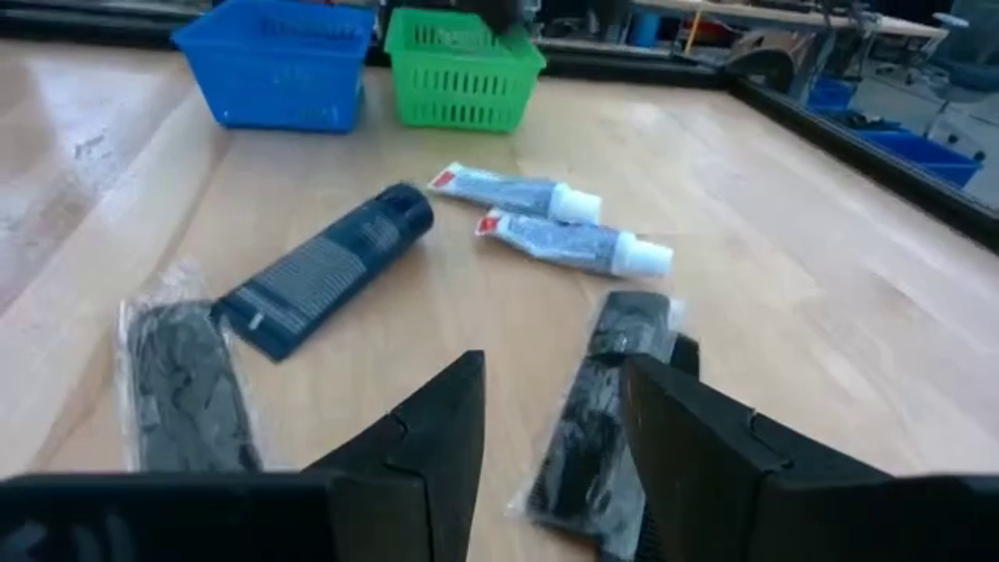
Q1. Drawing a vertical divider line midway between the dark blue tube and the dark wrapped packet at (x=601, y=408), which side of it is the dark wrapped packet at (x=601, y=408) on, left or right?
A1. right

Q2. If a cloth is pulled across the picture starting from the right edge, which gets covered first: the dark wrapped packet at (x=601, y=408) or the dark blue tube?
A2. the dark wrapped packet

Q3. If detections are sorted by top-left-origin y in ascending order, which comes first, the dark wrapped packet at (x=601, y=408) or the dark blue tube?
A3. the dark blue tube

